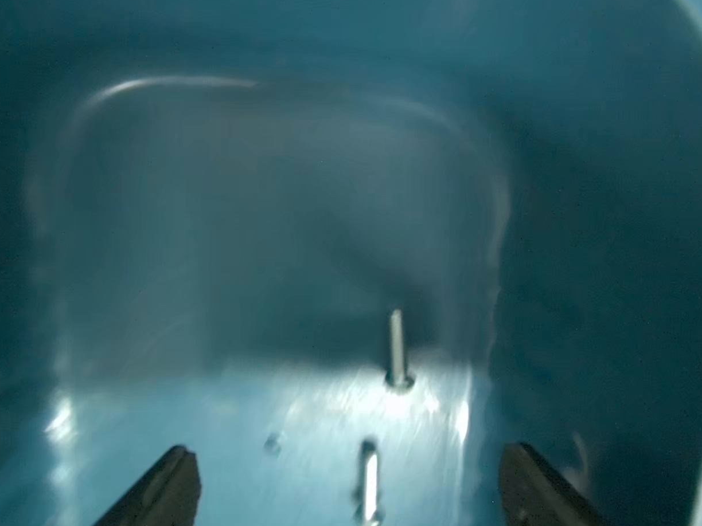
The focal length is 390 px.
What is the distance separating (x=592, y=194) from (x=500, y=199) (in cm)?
3.1

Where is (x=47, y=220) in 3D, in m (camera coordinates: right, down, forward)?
(-0.084, -0.011, 0.105)

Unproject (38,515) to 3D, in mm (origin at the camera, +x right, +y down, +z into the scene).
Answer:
(-96, 73, 121)

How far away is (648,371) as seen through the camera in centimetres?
7.6

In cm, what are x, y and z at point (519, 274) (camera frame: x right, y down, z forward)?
(5.0, 0.3, 11.5)

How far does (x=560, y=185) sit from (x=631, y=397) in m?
0.046

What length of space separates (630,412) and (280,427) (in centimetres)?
9.5

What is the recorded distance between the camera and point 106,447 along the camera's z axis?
0.124 meters

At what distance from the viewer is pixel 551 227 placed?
0.329 ft

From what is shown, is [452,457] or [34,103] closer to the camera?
[34,103]

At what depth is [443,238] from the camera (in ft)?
0.389

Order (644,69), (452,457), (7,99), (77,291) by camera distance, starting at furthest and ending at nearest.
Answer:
(452,457), (77,291), (7,99), (644,69)

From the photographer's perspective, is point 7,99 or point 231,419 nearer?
point 7,99

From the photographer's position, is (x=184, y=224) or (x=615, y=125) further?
(x=184, y=224)

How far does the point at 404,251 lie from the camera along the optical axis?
11.9 centimetres

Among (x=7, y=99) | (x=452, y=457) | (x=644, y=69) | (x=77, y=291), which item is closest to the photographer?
(x=644, y=69)

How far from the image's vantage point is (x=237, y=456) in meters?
0.129

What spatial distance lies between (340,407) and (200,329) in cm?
5.0

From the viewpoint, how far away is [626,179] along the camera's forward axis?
7.5 cm

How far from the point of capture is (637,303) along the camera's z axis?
0.078m

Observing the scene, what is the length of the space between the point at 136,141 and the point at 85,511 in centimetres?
11.3

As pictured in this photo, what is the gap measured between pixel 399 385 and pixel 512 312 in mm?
42

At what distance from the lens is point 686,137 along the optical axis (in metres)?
0.062
